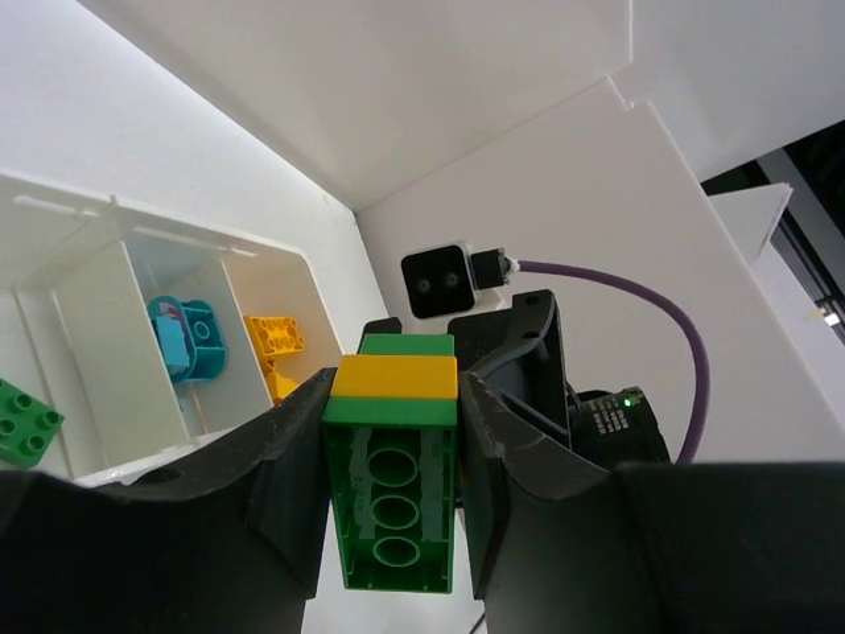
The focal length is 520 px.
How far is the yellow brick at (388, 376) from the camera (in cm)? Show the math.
Actual size ≈ 3.1 cm
Edge pixels: (336, 375), (456, 378)
Size in pixels = √((456 - 336)² + (378 - 375)²) = 120 px
Distance = focal length · actual size / size in pixels = 520 · 3.1 / 120 = 13.4 cm
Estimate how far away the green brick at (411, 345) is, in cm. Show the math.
Actual size ≈ 2.8 cm
Edge pixels: (362, 345), (453, 345)
Size in pixels = 453 - 362 = 91 px
Distance = focal length · actual size / size in pixels = 520 · 2.8 / 91 = 16.0 cm
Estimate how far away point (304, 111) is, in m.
0.721
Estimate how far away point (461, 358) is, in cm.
27.1
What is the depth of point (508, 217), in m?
0.900
